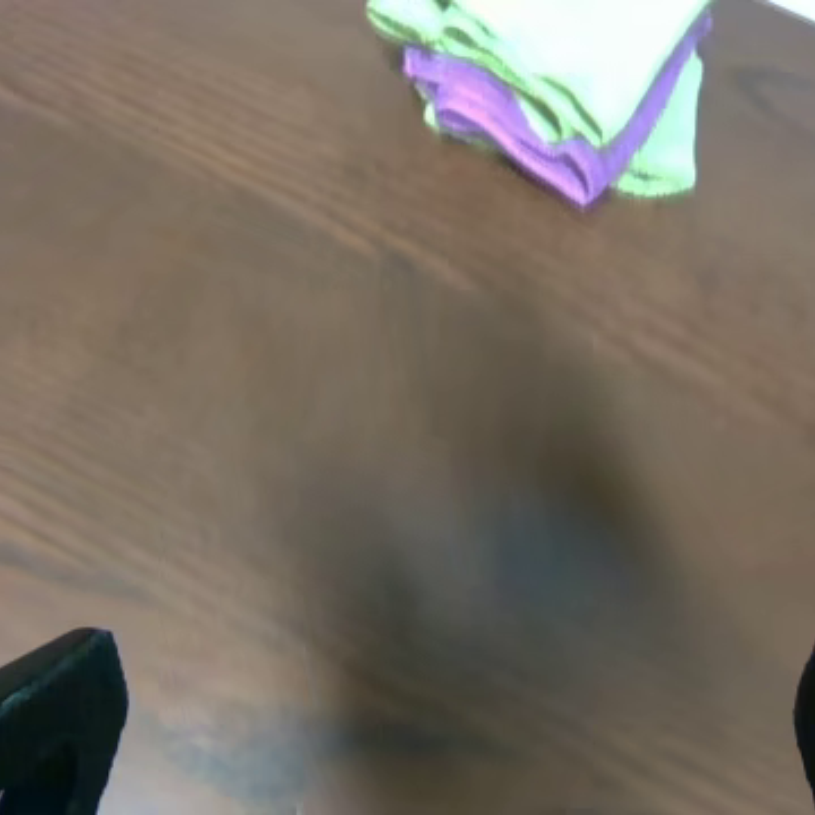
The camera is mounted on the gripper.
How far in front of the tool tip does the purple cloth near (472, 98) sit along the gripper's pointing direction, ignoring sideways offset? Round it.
0.31 m
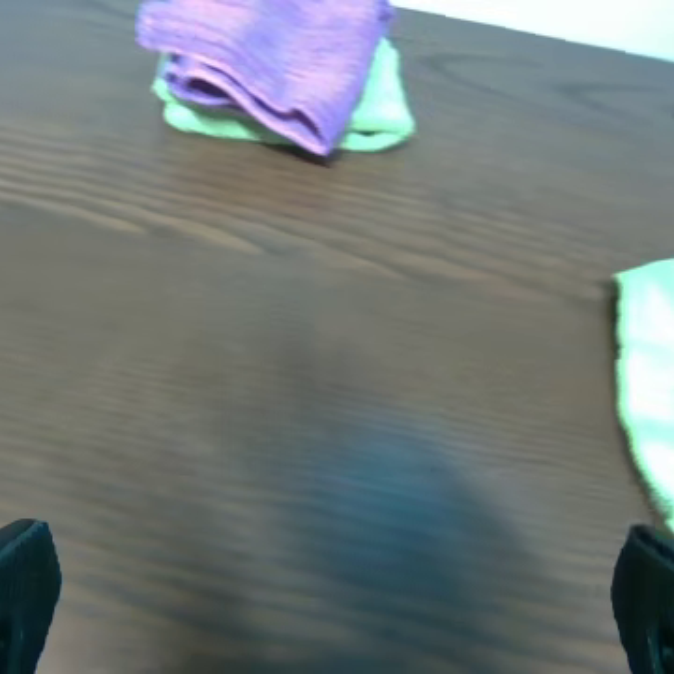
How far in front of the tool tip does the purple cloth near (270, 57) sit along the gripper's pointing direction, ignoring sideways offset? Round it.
0.31 m
